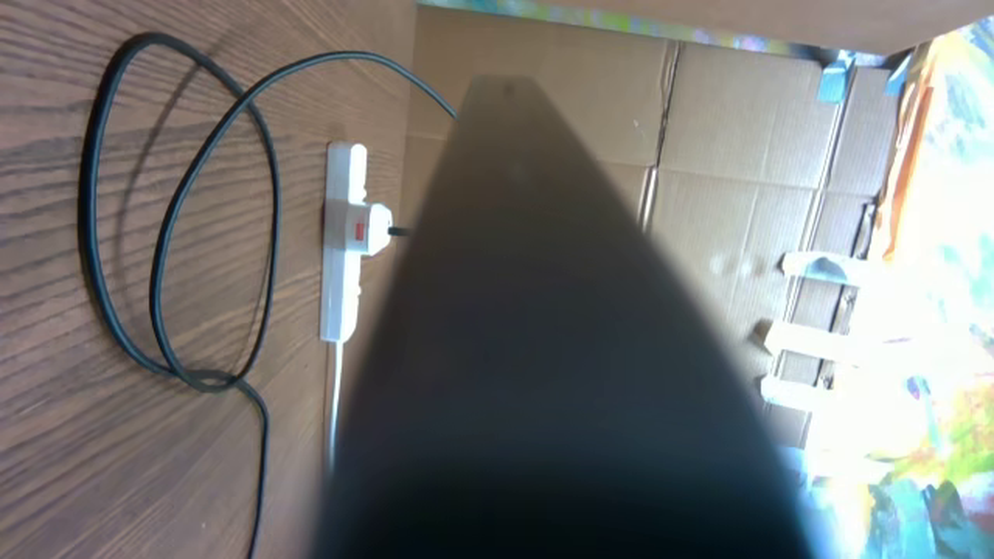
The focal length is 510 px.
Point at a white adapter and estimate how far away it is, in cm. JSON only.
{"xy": [357, 219], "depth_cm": 49.0}
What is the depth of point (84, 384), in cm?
21.5
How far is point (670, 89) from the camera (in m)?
0.874
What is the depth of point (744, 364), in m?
0.991
